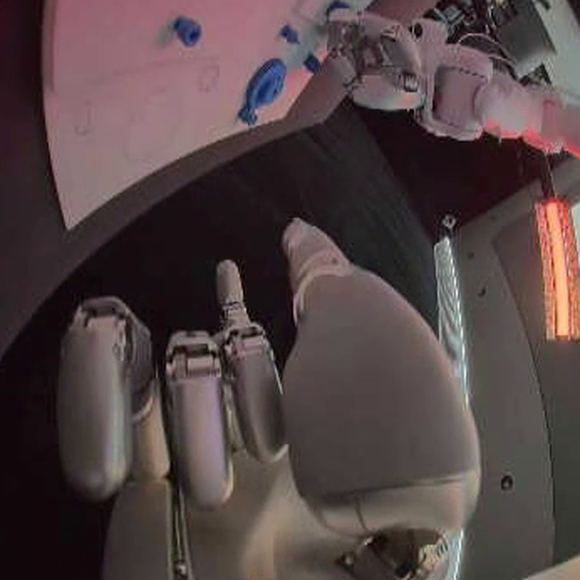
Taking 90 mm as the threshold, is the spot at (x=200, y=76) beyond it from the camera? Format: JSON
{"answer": true}
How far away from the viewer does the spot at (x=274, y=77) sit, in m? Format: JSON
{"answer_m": 0.237}
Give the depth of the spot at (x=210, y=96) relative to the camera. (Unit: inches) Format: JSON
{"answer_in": 7.8}
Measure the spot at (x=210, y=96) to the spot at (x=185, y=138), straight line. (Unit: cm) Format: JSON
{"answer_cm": 4.8}
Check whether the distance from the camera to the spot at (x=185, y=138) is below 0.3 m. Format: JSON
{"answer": true}
